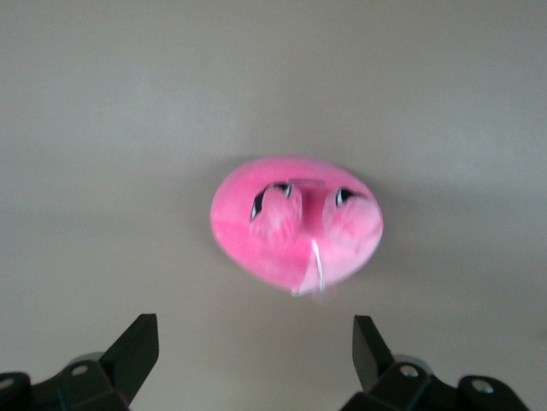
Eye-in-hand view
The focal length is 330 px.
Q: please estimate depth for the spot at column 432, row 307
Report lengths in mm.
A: 461
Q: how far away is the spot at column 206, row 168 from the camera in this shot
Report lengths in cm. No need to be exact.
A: 44
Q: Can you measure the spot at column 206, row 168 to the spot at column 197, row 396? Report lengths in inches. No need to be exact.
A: 13
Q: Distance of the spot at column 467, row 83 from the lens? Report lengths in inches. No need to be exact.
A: 16
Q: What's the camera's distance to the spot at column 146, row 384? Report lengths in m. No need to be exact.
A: 0.49
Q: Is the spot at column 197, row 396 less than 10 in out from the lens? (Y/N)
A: N
